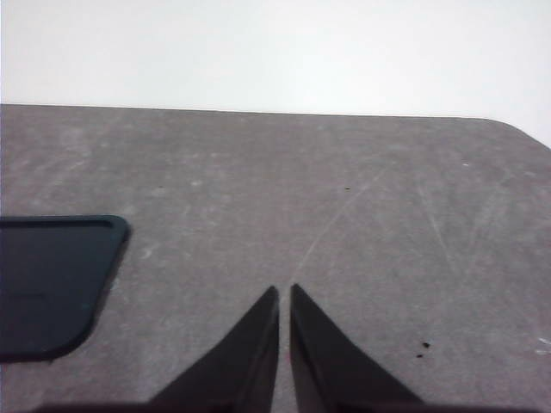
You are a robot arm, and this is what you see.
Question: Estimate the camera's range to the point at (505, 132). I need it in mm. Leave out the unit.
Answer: 712

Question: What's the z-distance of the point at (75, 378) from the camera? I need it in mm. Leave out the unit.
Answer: 245

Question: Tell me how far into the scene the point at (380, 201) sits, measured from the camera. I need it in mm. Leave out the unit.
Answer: 462

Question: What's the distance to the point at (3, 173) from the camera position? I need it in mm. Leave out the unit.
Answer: 459

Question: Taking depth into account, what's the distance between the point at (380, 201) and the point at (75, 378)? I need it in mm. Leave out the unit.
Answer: 347

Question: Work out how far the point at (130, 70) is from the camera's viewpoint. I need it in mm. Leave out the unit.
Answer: 660

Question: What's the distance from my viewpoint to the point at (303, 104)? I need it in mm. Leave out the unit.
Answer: 715

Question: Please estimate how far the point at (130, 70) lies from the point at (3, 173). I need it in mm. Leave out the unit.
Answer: 287

